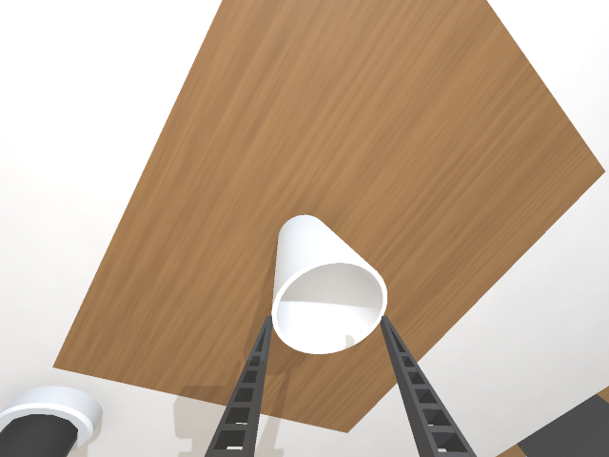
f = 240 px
Is the spot at pixel 480,181 or is the spot at pixel 146,185 the farther one from the camera? Reply in plain English. Answer: The farther one is the spot at pixel 480,181.
From where the camera stands, is the spot at pixel 315,409 or the spot at pixel 390,205 closer? Reply in plain English. Answer: The spot at pixel 390,205.
How far into the scene is the cup at 324,291, counting from the camera? Reply in plain English. Answer: Estimated at 8.0 inches.
The spot at pixel 390,205 to the cup at 324,291, how far? Reply in plain English. Answer: 4.4 inches
What's the camera depth reading for the spot at pixel 493,396? Reply in plain English. Answer: Approximately 16.7 inches.
